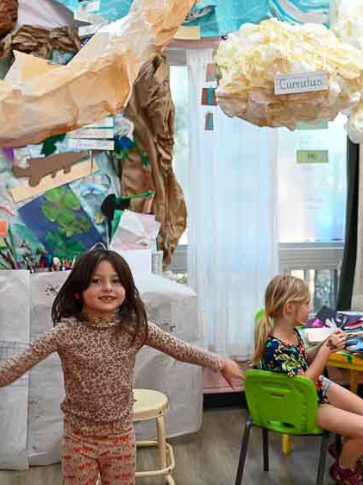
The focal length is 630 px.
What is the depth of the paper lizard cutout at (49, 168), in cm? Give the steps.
Endpoints: (16, 178), (86, 151)
True size ≈ 36.0 cm
Apparent size = sqrt((86 - 16)^2 + (178 - 151)^2) = 75 px
Depth = focal length * true size / apparent size = 630 * 36.0 / 75 = 302.4 cm
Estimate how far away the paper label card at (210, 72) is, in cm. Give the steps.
Endpoints: (211, 63), (211, 82)
True size ≈ 7.8 cm
Apparent size = 82 - 63 = 19 px
Depth = focal length * true size / apparent size = 630 * 7.8 / 19 = 258.6 cm
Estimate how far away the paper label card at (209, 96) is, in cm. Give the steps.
Endpoints: (209, 87), (209, 105)
True size ≈ 8.0 cm
Apparent size = 105 - 87 = 18 px
Depth = focal length * true size / apparent size = 630 * 8.0 / 18 = 280.0 cm
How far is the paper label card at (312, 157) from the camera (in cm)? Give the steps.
Endpoints: (296, 156), (328, 156)
True size ≈ 17.6 cm
Apparent size = 328 - 296 = 32 px
Depth = focal length * true size / apparent size = 630 * 17.6 / 32 = 346.5 cm
